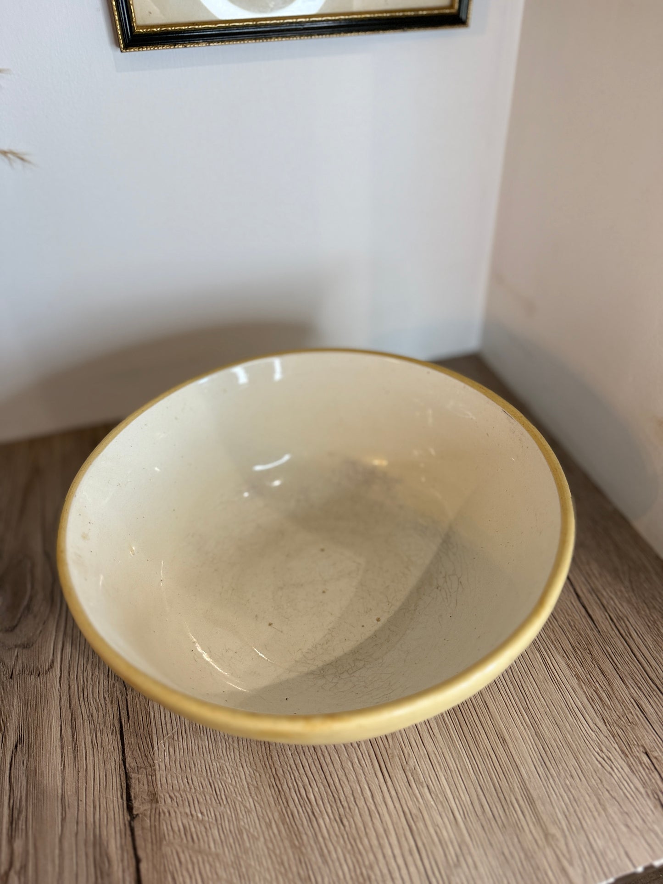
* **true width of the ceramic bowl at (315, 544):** 33.7 cm
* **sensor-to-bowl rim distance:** 43.8 cm
